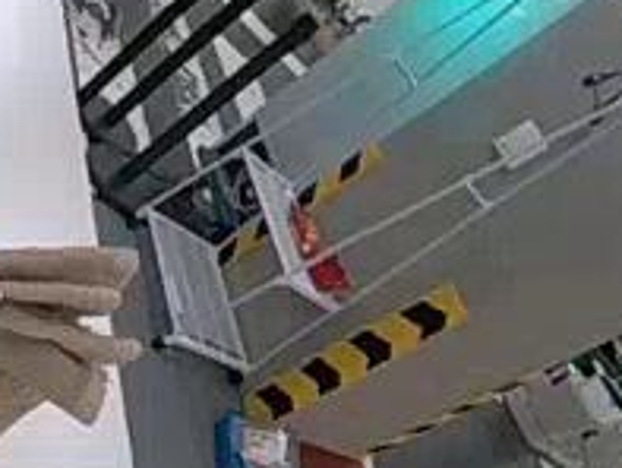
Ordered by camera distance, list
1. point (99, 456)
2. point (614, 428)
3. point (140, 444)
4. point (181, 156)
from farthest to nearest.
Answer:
point (614, 428) → point (181, 156) → point (140, 444) → point (99, 456)

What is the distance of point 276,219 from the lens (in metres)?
2.157

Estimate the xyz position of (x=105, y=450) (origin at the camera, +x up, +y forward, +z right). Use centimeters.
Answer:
(-15.2, 45.7, -14.4)

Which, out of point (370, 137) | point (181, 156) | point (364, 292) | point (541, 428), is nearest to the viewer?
point (364, 292)

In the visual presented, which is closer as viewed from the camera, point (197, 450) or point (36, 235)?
point (36, 235)

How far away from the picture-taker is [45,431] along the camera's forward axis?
1.381 ft

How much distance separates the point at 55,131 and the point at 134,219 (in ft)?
5.651

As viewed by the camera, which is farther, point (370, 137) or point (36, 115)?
point (370, 137)

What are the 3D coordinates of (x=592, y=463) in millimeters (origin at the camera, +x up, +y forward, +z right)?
(-2415, 7638, 2883)

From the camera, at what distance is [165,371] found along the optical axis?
205.8cm

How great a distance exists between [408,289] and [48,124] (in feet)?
5.414

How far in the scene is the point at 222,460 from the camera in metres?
2.003

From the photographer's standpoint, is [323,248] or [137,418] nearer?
[137,418]

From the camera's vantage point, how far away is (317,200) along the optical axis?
99.66 inches

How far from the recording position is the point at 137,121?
2.886 meters

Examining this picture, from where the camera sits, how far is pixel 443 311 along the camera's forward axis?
6.944 feet

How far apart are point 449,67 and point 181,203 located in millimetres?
1089

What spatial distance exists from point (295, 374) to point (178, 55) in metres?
1.180

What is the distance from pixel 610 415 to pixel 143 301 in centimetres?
693.5

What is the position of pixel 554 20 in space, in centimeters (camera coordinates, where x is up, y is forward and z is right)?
(66.2, 235.7, 73.7)

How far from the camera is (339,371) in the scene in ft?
7.307

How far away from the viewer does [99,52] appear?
2.983 metres

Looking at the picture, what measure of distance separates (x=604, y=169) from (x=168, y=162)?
62.85 inches
